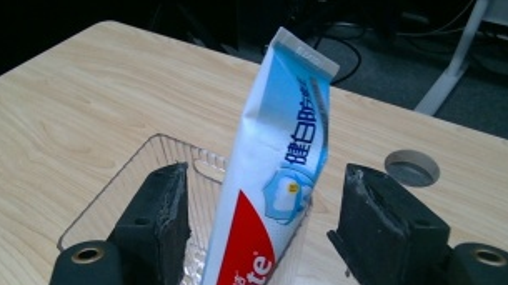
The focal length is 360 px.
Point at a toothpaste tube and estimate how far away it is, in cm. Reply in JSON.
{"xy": [278, 150], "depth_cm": 16.8}
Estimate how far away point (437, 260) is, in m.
0.07
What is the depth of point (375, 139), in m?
0.37
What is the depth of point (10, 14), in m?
0.86
